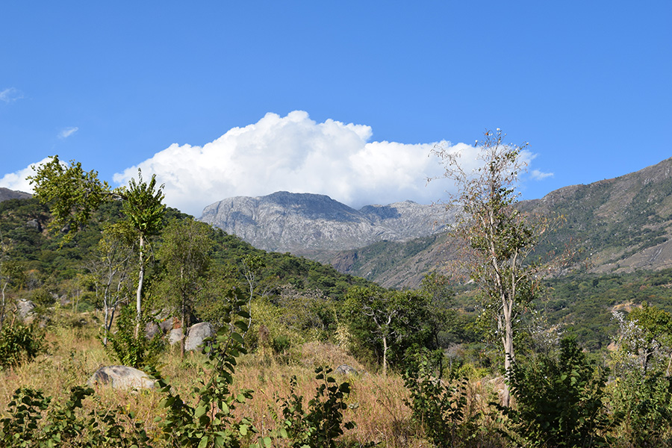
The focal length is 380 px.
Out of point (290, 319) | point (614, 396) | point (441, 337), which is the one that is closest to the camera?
point (614, 396)

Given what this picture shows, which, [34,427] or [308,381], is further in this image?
[308,381]

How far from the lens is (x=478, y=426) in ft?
14.4

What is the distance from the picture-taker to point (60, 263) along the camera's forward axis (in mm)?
59438

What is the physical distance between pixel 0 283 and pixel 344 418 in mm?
17021

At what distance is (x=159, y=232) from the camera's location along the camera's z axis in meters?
11.8

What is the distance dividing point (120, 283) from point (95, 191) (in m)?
10.1

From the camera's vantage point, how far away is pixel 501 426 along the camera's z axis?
16.3 feet

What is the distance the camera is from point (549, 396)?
369cm

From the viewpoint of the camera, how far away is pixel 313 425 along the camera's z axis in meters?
3.23

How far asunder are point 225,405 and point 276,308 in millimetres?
24934

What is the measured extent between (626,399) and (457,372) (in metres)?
2.57

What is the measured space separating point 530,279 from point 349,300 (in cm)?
2373

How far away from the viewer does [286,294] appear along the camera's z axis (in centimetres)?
5209

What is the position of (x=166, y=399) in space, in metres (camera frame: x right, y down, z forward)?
(-1.21, 1.25, 2.68)

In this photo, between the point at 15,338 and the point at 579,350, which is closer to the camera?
the point at 579,350

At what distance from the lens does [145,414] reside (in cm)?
510

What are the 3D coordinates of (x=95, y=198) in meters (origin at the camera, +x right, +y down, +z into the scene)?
(-6.51, -0.70, 10.18)

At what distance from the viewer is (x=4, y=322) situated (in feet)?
40.9

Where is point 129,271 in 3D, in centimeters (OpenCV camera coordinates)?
(-1248, 287, 2270)

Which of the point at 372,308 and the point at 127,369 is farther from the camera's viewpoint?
the point at 372,308

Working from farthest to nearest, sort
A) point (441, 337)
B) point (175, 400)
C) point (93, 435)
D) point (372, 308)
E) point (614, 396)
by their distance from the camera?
point (441, 337), point (372, 308), point (614, 396), point (93, 435), point (175, 400)

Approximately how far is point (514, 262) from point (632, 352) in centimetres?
2458
